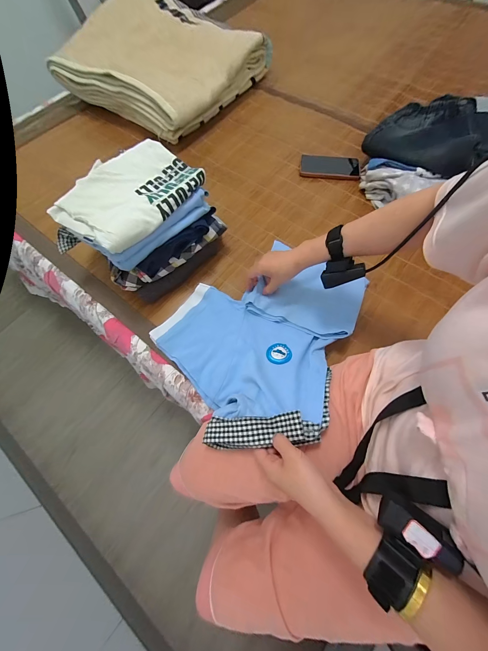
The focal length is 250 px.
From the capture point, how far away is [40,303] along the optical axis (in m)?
1.18

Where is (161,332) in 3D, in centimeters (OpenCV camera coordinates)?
(-16.8, 1.4, 51.9)

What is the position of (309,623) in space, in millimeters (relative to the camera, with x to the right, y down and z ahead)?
(85, 392, 334)

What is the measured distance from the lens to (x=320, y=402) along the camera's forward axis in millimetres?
386

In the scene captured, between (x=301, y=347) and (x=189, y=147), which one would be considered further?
(x=189, y=147)

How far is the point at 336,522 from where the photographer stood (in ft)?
0.89

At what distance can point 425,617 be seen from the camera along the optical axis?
0.737ft

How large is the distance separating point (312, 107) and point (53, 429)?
1.40 m

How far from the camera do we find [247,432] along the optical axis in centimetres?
36.7

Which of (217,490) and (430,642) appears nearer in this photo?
(430,642)

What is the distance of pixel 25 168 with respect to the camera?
27.30 inches

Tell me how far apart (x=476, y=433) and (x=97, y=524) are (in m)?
1.01

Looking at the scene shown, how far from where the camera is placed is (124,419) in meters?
0.93

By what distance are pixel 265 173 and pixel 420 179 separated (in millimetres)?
378

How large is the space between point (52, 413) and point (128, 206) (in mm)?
880

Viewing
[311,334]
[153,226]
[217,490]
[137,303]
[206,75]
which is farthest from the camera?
[206,75]

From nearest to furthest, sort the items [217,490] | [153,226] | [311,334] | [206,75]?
[217,490]
[153,226]
[311,334]
[206,75]

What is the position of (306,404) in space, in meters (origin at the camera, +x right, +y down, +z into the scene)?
(0.097, 0.123, 0.394)

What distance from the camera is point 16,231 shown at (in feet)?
2.13

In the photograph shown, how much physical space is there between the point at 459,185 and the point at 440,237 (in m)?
0.06

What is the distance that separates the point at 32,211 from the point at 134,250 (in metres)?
0.45

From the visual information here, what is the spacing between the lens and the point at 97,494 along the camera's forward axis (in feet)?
2.68
